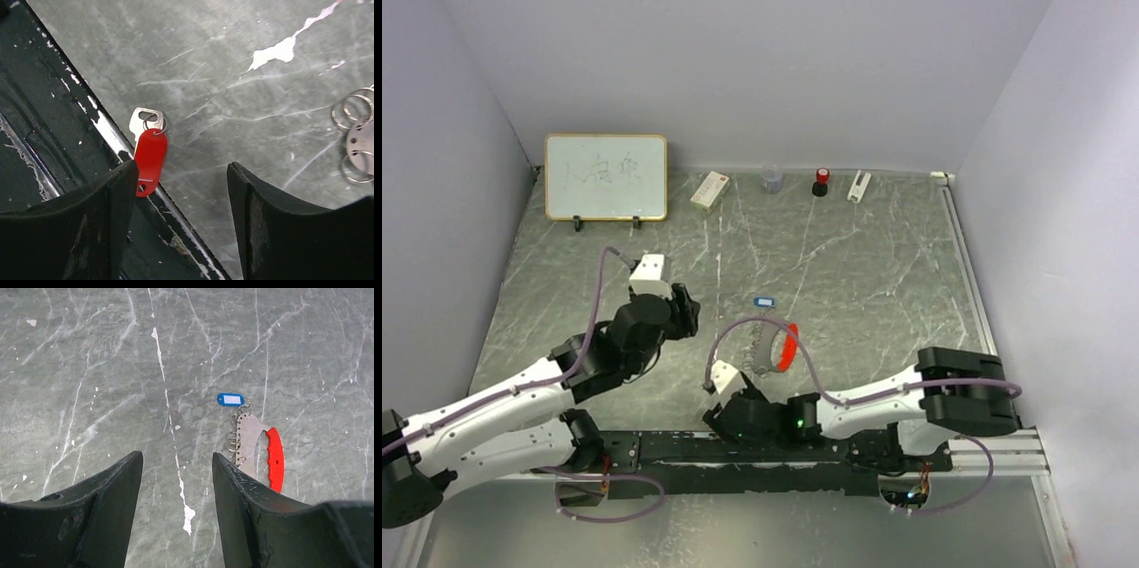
does the point at column 269, row 308 sit closer to the lens than the point at column 103, row 350 does
True or false?
false

I want to know how far the red fob at column 274, row 460 is from the blue-tagged key at column 229, row 399. Use centimetres.
12.4 centimetres

I want to know how far the blue-tagged key at column 229, row 399 is from the camera. Use centimetres.
37.9 centimetres, roughly.

What depth does the camera see the red fob at column 274, row 460 at? Use centimetres.
37.1 centimetres.

